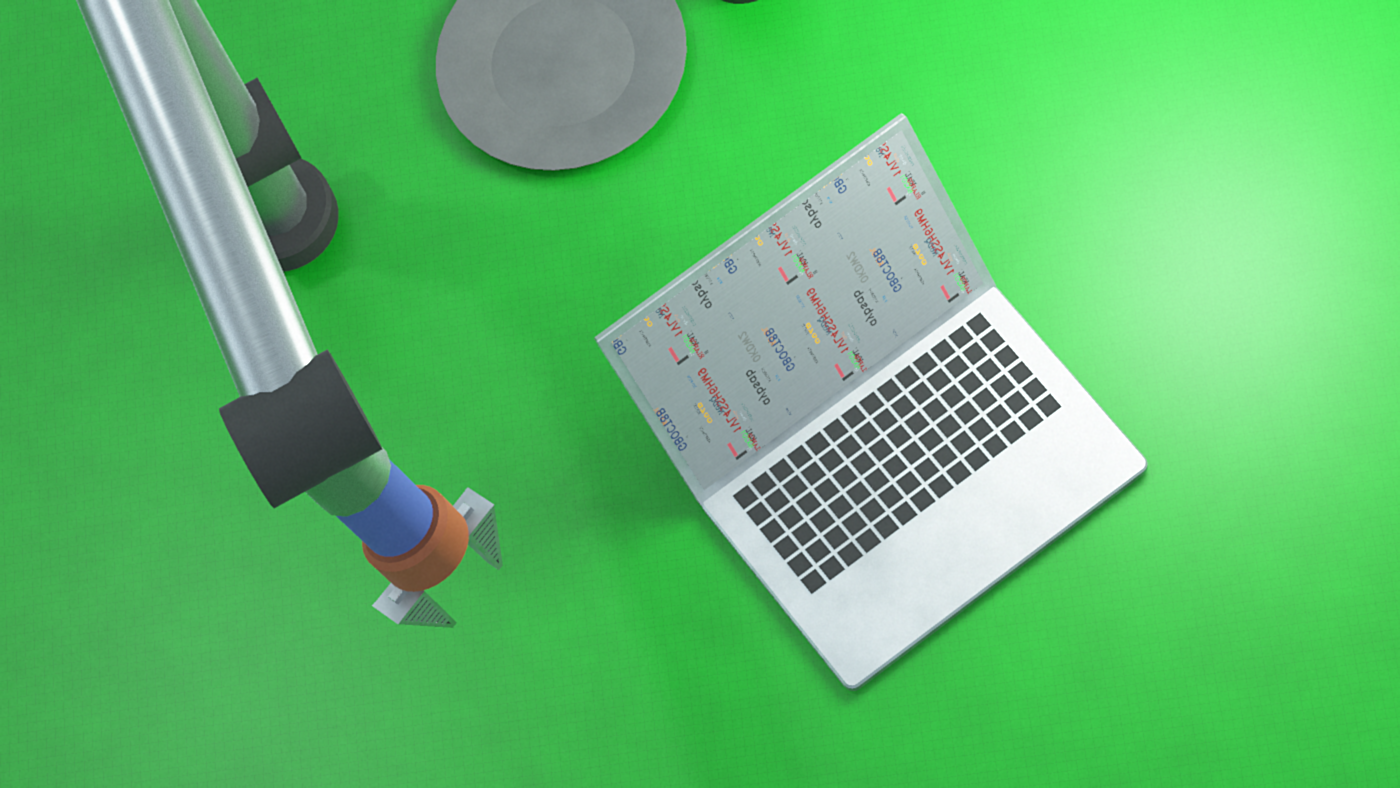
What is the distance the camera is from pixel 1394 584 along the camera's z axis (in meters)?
2.726

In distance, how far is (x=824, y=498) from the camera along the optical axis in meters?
2.804

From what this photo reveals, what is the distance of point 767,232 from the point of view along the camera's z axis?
2.735 m

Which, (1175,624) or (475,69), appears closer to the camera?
(1175,624)

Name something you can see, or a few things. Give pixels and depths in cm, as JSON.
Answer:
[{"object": "plate", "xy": [559, 75], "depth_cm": 299.3}]

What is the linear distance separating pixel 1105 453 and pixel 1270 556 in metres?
0.159

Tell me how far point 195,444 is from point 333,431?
70.1 centimetres

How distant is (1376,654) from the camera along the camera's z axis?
2.707 meters

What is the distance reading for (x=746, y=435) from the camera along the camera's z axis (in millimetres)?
2808

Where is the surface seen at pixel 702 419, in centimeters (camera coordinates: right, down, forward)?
(0.2, 2.1, 278.3)

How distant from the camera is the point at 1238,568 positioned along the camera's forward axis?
2.748m

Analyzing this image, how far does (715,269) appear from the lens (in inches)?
107.41

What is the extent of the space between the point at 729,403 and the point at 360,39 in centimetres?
52.9

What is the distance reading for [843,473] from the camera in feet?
9.219

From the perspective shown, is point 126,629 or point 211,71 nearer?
point 211,71

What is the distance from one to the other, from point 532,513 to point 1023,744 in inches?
18.16

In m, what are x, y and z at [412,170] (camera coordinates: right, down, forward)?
(-0.255, -0.198, 2.982)
